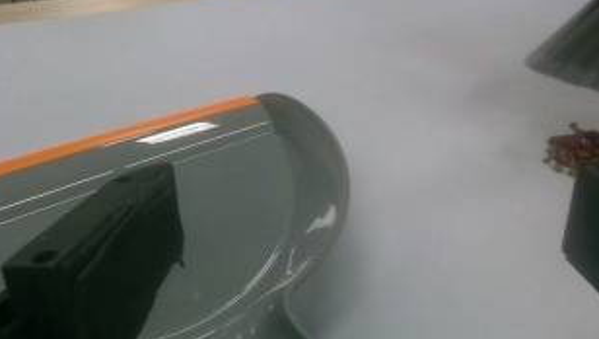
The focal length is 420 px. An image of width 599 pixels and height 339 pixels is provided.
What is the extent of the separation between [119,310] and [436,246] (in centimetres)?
15.1

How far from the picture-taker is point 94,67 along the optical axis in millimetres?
285

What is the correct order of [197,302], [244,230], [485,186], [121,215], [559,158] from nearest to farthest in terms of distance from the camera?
[121,215]
[197,302]
[244,230]
[485,186]
[559,158]

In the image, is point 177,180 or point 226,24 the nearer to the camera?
point 177,180

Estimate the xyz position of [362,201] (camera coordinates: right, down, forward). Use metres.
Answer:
(0.032, 0.016, 0.211)

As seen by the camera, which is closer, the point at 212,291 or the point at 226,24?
the point at 212,291

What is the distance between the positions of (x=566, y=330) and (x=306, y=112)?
0.15 meters

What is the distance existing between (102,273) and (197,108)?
0.647 feet

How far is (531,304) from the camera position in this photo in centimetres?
17.1

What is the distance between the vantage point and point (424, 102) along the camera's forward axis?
11.11 inches

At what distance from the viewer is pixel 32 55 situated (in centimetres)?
29.0

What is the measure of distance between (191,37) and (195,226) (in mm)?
192

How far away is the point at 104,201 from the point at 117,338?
2.3cm

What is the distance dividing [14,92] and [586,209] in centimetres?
29.1

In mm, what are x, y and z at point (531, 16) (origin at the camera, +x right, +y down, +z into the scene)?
(250, -164, 428)

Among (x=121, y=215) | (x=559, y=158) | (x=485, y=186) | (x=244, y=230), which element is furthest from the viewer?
(x=559, y=158)

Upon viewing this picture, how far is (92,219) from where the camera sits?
70 millimetres

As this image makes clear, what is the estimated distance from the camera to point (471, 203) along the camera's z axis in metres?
0.21

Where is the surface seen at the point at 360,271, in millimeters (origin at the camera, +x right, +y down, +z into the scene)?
(26, 43, 179)

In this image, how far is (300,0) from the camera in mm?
403

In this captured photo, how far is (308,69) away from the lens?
11.98 inches

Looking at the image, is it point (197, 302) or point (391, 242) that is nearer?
point (197, 302)

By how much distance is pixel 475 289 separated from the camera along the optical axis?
6.90 inches
